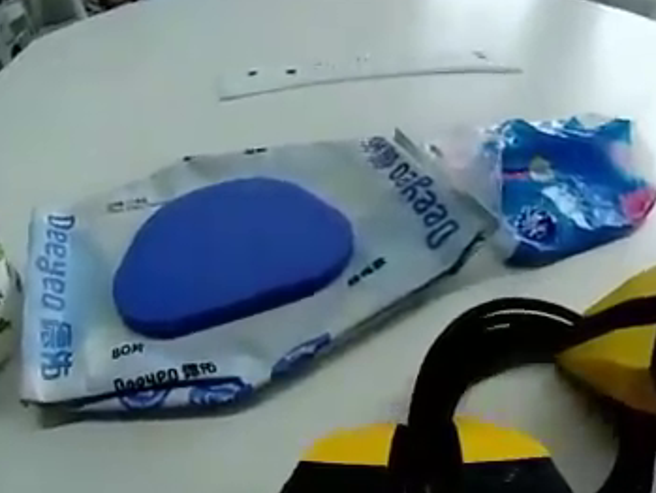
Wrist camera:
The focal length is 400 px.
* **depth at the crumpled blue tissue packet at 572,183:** 0.196 m
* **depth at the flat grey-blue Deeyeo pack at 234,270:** 0.163 m
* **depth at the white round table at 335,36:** 0.391 m
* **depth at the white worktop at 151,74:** 0.347 m
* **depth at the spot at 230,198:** 0.190 m
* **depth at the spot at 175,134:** 0.263 m
